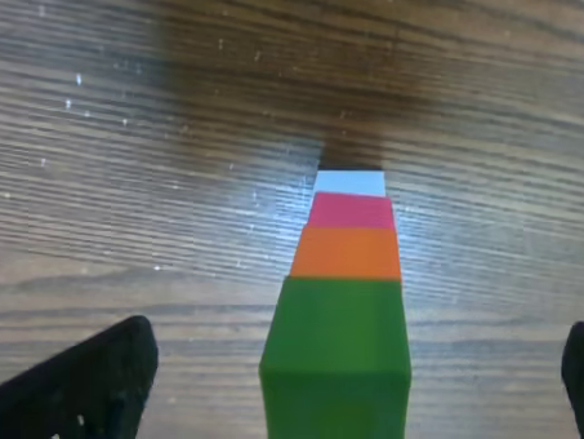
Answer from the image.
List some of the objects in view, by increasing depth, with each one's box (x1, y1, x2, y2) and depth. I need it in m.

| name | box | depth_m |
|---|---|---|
| green block | [259, 278, 411, 439] | 0.073 |
| orange block | [290, 225, 401, 280] | 0.103 |
| pink block | [308, 192, 396, 230] | 0.125 |
| light blue block | [313, 170, 387, 196] | 0.153 |

